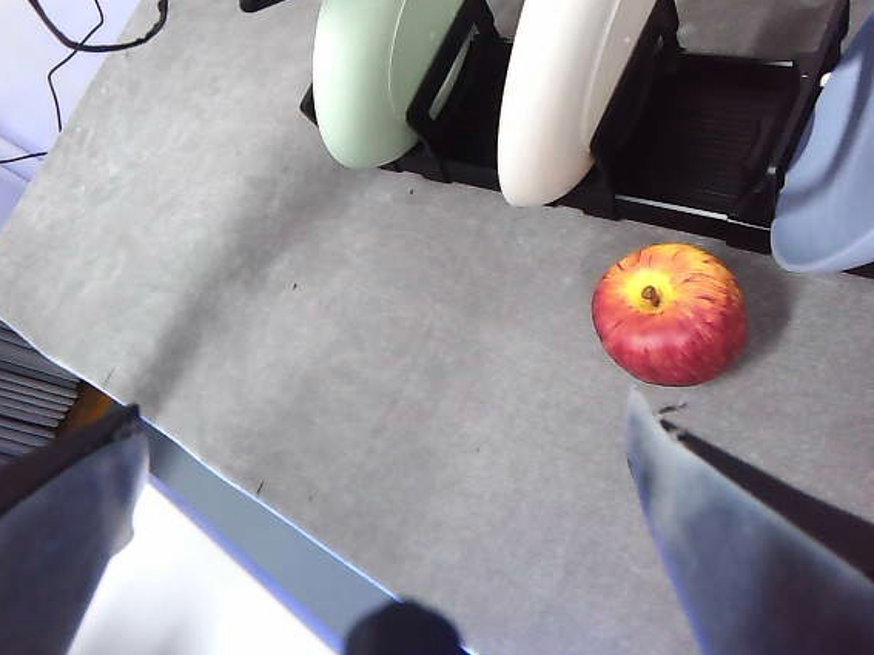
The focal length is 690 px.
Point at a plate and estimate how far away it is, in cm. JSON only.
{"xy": [386, 19], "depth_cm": 40.3}
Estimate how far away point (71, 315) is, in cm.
71.0
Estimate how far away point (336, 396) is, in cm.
50.0
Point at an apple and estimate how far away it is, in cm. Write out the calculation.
Position in the image: (669, 316)
Opposite edges: (618, 262), (724, 368)
Size in the image = sqrt((724 - 618)^2 + (368 - 262)^2) = 150 px
Real size: about 7.3 cm
Distance from the camera = focal length * real size / size in the image = 690 * 7.3 / 150 = 33.6 cm
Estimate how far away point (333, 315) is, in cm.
53.2
